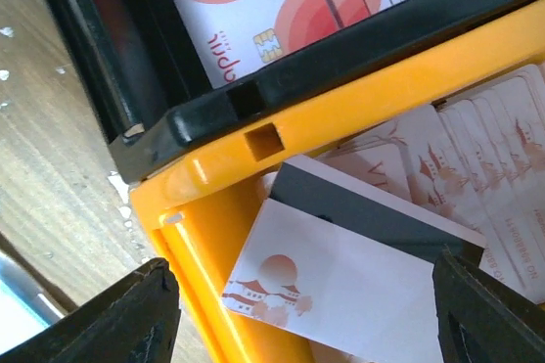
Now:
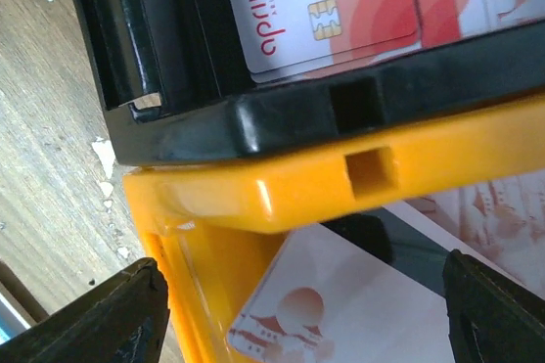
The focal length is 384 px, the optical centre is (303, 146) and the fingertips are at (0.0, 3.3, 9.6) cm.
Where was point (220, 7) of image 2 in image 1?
[188, 54]
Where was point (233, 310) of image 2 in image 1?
[223, 279]
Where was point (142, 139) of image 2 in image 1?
[133, 158]
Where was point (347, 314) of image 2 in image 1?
[318, 273]
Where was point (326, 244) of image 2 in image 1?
[287, 216]
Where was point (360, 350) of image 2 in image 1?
[335, 302]
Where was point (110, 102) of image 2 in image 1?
[111, 138]
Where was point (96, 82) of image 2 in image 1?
[99, 125]
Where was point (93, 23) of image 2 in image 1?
[91, 83]
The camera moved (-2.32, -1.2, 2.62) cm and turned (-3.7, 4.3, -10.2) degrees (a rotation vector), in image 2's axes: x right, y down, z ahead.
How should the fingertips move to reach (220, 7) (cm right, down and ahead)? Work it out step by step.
In image 1: (188, 54)
Lens distortion: small
Without the rotation = (188, 54) rotated by (3.7, -4.3, 10.2) degrees = (175, 2)
Shift in x = 175 - 220 = -45 px
Pixels from centre = 175 - 303 = -128 px
Depth = (focal length * move right - pixels from centre * move ahead) / shift = (384 * (-2.32) - (-128) * 2.62) / (-45) = (-890.88 - (-335.36)) / (-45) = -555.52 / (-45) = 12.3 cm
Right of the camera = (x - centre x) * depth / focal length = (220 - 303) * 12.3 / 384 = -2.7 cm
Down from the camera = (y - centre y) * depth / focal length = (7 - 146) * 12.3 / 384 = -4.5 cm
Offset = (right, down, depth) - fingertips = (-2.7, -4.5, 12.3) - (0.0, 3.3, 9.6) = (-2.7, -7.8, 2.7) cm
Between the fingers? no
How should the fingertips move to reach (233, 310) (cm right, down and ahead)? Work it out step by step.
In image 1: (223, 279)
Lens distortion: small
Without the rotation = (223, 279) rotated by (3.7, -4.3, 10.2) degrees = (174, 236)
Shift in y = 236 - 310 = -74 px
Pixels from centre = 236 - 146 = 90 px
Depth = (focal length * move down - pixels from centre * move ahead) / shift = (384 * (-1.2) - 90 * 2.62) / (-74) = (-460.8 - 235.8) / (-74) = -696.6 / (-74) = 9.4 cm
Right of the camera = (x - centre x) * depth / focal length = (233 - 303) * 9.4 / 384 = -1.7 cm
Down from the camera = (y - centre y) * depth / focal length = (310 - 146) * 9.4 / 384 = 4.0 cm
Offset = (right, down, depth) - fingertips = (-1.7, 4.0, 9.4) - (0.0, 3.3, 9.6) = (-1.7, 0.7, -0.2) cm
Between the fingers? yes
